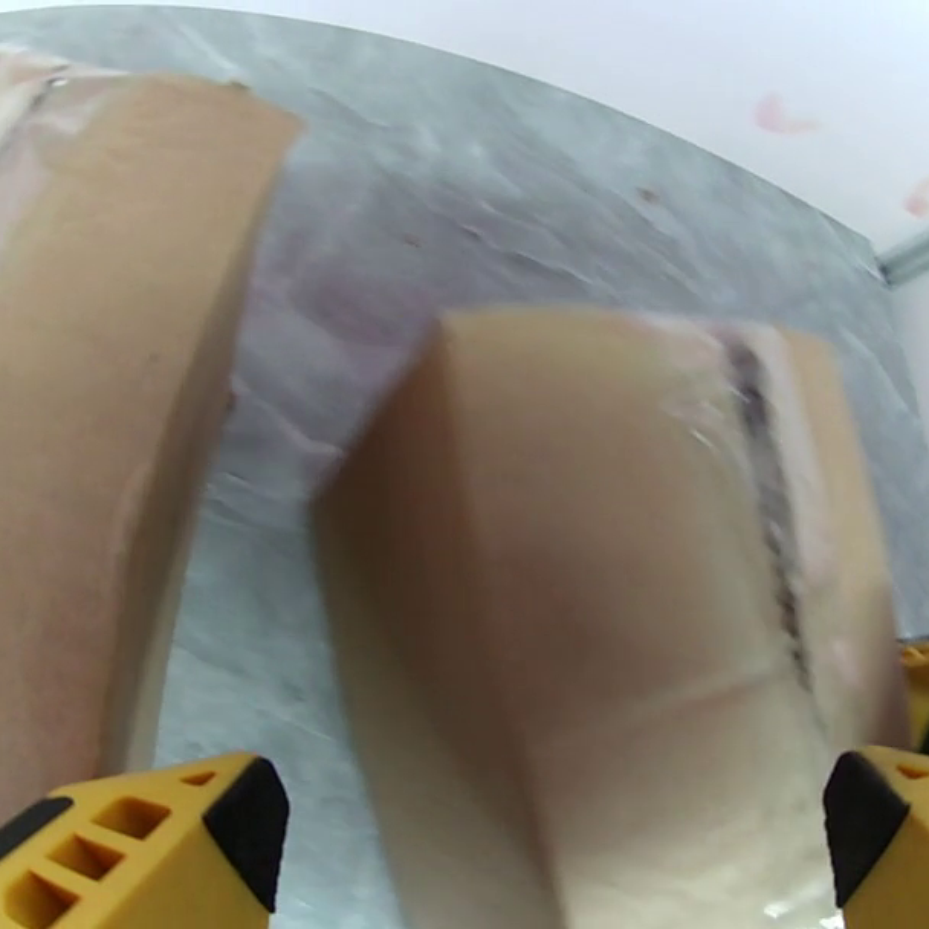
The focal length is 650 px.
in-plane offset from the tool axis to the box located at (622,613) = 0.010 m right / 0.006 m up.
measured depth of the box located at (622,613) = 0.120 m.
